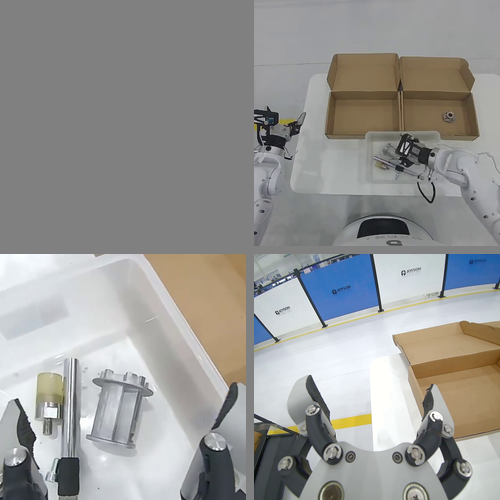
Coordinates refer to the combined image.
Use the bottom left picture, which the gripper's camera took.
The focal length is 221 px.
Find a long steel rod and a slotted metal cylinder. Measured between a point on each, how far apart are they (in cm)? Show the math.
Long steel rod: at (69, 411), depth ~ 22.5 cm
Slotted metal cylinder: at (118, 411), depth ~ 20.6 cm
Gap across the image ~ 5.2 cm
Depth gap = 22.5 - 20.6 = 1.9 cm
Distance = sqrt(gap across the image**2 + depth gap**2) = sqrt(5.2**2 + 1.9**2) = 5.5 cm
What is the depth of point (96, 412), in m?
0.21
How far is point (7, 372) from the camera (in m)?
0.24
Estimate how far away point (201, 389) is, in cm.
17.1
